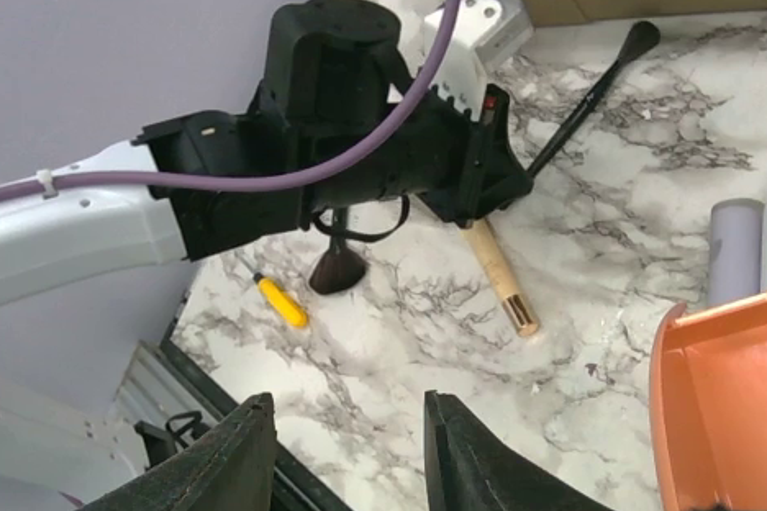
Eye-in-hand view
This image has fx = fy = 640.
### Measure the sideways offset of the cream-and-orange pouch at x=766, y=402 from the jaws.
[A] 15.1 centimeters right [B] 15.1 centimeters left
A

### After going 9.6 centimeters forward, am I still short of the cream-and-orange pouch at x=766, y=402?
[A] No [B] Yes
A

